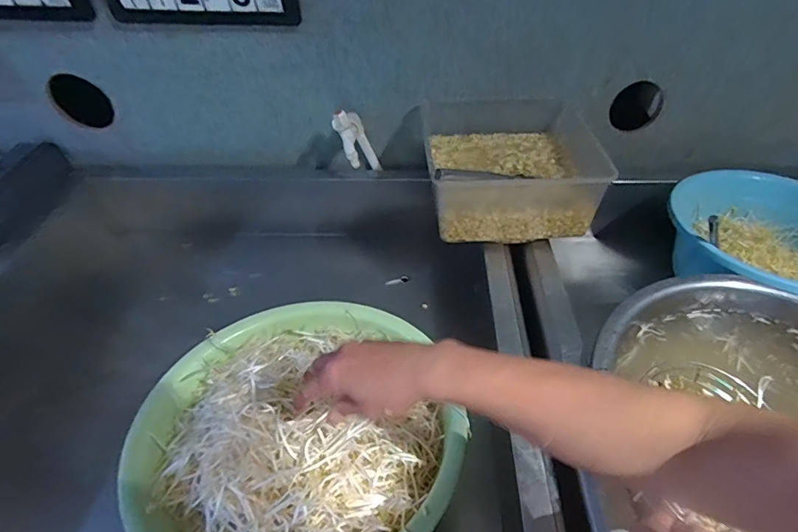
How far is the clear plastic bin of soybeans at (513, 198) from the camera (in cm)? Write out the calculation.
Edges: (428, 171), (617, 171)
Actual size ≈ 36.0 cm
Apparent size = 617 - 428 = 189 px
Focal length ≈ 460 px
Depth = focal length * actual size / apparent size = 460 * 36.0 / 189 = 87.6 cm
